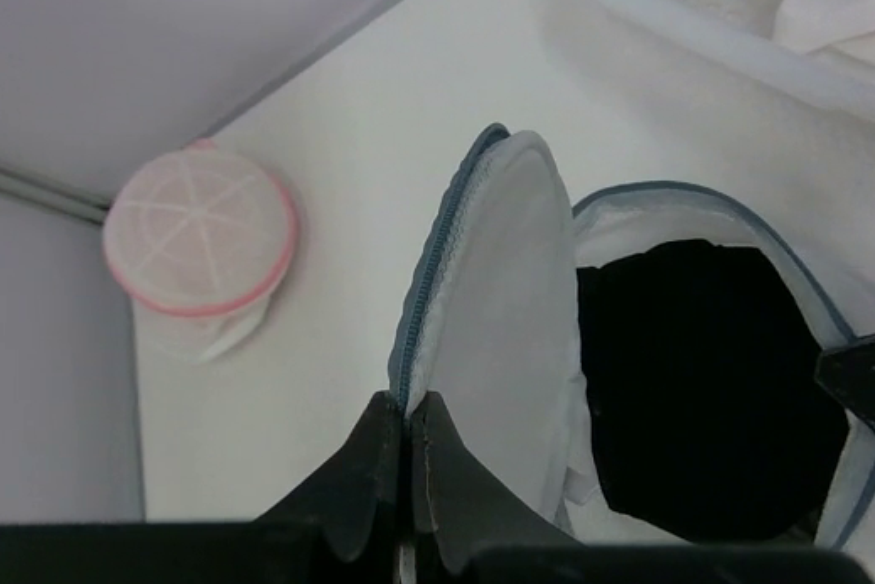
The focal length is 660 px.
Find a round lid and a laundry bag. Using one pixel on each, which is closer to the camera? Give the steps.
Round lid: at (199, 228), depth: about 53.7 cm
Laundry bag: at (488, 335), depth: about 17.1 cm
Compare the depths: 17.1 < 53.7
Answer: laundry bag
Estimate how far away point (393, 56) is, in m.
0.57
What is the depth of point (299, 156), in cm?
61.4
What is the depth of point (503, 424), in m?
0.18
